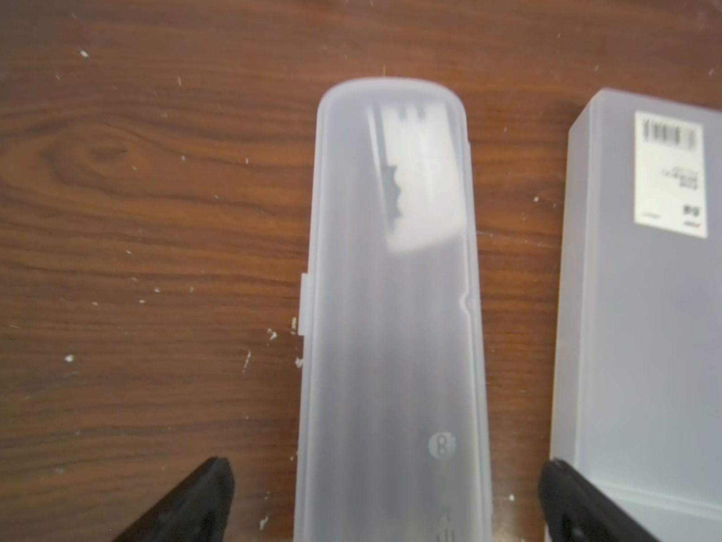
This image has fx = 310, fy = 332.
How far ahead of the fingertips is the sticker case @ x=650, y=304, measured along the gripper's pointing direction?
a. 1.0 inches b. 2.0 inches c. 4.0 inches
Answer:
b.
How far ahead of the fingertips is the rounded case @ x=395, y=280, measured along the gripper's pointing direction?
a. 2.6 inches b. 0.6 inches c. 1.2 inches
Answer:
a.
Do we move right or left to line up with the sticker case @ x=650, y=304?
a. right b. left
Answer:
a.
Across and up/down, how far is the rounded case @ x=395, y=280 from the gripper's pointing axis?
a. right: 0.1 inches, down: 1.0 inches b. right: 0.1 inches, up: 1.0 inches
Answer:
b.
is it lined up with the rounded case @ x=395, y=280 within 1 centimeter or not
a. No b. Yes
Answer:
a.
